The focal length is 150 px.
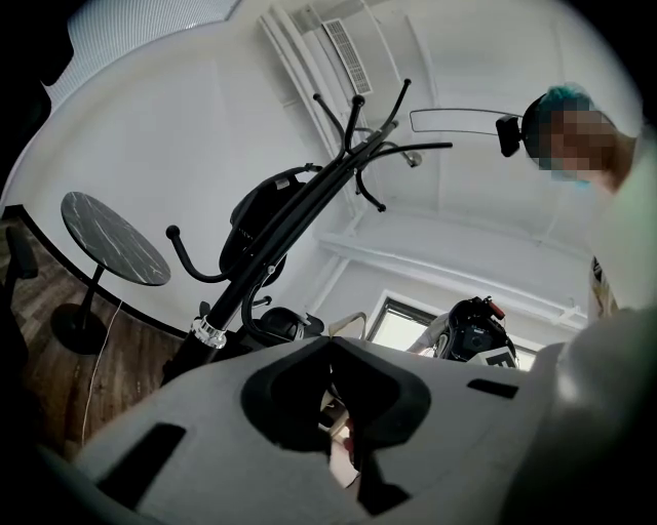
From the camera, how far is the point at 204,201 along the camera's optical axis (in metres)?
1.105

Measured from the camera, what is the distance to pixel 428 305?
163.3cm

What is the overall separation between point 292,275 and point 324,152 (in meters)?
1.858

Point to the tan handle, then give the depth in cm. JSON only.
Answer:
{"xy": [349, 322], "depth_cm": 11.6}

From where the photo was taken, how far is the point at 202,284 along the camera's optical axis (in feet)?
4.064

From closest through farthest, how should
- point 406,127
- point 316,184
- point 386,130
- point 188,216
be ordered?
point 316,184, point 386,130, point 188,216, point 406,127

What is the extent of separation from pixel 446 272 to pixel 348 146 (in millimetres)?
1594

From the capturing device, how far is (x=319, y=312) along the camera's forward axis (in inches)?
79.05

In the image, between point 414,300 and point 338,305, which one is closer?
point 414,300

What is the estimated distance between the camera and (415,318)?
1767mm

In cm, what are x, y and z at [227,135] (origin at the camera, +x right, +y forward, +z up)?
(-94.7, 105.4, 117.7)

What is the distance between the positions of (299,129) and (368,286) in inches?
87.92

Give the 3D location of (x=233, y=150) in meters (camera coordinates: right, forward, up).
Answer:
(-0.907, 1.150, 1.062)

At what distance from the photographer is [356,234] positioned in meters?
2.346

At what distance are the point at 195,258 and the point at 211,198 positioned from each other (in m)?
0.567

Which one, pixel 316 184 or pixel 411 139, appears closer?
pixel 316 184

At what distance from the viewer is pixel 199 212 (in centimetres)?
109.4

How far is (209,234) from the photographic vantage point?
1.210 metres
